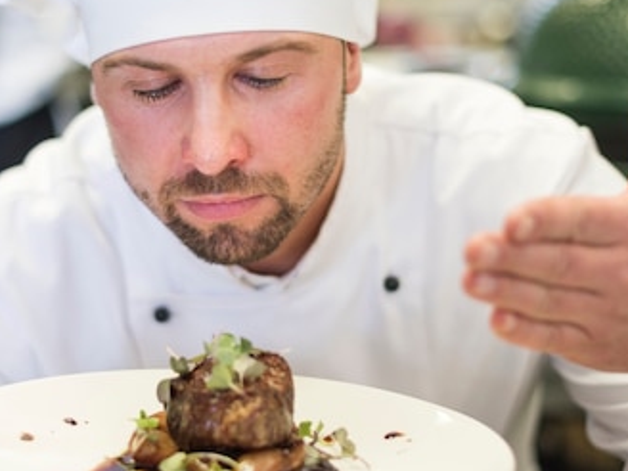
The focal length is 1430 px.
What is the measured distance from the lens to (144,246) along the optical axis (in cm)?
159

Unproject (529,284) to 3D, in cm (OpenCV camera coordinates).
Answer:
(15, 3, 102)

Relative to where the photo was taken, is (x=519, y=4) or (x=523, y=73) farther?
(x=519, y=4)

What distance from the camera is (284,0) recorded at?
132cm

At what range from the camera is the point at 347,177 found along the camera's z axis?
1.60 m

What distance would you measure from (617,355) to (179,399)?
347 millimetres

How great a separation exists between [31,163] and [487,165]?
0.54m

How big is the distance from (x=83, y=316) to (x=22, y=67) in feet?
5.69

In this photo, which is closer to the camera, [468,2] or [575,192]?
[575,192]

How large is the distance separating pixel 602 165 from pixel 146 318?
1.79 feet

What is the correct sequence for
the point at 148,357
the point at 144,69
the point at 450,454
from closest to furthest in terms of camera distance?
the point at 450,454
the point at 144,69
the point at 148,357

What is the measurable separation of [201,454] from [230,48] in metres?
0.38

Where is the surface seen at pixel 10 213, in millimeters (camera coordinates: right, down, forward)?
(-347, -25, 1621)

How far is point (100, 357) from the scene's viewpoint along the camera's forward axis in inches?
62.2

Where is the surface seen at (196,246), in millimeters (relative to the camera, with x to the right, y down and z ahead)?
(-110, 10, 1331)

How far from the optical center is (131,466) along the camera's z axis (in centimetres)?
110

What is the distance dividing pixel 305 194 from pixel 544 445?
4.31 feet

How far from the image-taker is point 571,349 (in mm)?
1065

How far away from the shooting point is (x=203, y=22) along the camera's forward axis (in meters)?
1.29

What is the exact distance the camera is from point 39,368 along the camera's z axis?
1558 millimetres

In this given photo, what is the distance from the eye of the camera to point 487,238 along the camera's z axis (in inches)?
39.4

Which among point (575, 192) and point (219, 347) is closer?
point (219, 347)

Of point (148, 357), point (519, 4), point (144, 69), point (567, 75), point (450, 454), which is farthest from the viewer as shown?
point (519, 4)
